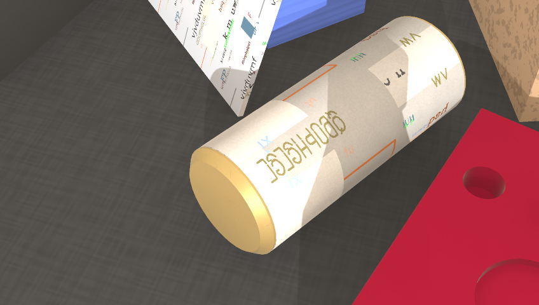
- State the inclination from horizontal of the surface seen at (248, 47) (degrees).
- 72°.
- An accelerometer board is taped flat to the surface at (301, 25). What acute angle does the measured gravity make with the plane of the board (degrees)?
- 0°.
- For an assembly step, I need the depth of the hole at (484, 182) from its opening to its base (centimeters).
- 1.4 centimetres.
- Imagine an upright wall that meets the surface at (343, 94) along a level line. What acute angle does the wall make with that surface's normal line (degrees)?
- 10°.
